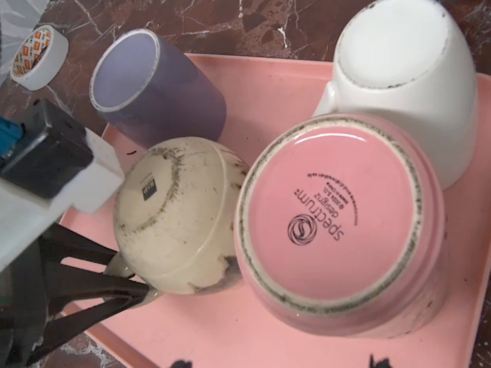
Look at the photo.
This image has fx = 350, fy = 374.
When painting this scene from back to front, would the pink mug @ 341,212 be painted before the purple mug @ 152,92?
No.
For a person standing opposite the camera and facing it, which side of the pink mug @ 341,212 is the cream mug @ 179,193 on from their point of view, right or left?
Right.
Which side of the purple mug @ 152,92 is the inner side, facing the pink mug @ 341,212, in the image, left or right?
Right.
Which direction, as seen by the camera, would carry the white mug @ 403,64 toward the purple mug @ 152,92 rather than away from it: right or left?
Left.
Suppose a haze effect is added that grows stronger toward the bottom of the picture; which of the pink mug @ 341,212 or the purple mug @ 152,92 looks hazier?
The pink mug.
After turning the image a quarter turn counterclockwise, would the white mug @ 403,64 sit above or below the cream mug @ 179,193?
Above.
